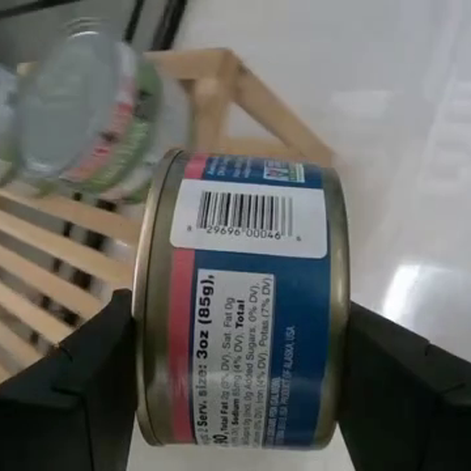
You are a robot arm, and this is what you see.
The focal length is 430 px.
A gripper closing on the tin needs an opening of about 4 cm.
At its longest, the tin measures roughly 7 cm.
